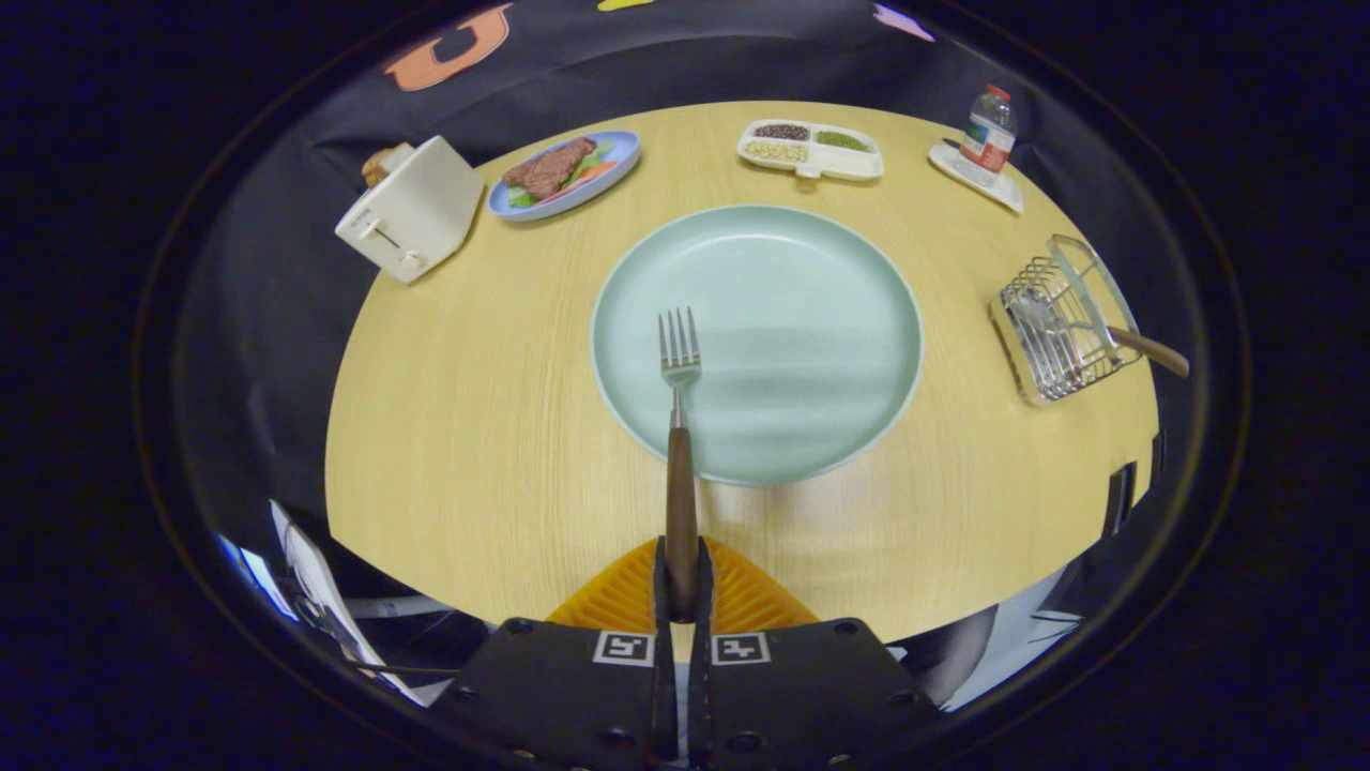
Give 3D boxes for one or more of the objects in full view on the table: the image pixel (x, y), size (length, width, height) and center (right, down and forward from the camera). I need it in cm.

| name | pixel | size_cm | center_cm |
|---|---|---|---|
| light green plate | [810, 343] | [21.3, 20.4, 2.2] | [4.5, -4.6, 20.4] |

